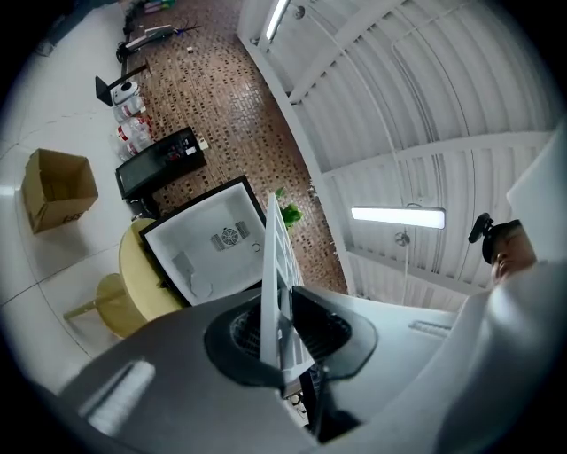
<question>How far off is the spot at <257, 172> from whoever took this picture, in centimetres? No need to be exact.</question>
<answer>I'd estimate 168 centimetres.</answer>
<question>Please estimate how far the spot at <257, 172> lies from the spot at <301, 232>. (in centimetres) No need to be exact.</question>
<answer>I'd say 116 centimetres.</answer>
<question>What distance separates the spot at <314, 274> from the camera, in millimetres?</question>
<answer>Somewhere near 2518 millimetres.</answer>
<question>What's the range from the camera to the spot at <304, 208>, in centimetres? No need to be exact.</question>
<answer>Depth: 215 centimetres.</answer>
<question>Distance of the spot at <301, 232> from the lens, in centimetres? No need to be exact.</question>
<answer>Roughly 220 centimetres from the viewpoint.</answer>
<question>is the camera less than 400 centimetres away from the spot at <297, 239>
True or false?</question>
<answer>True.</answer>
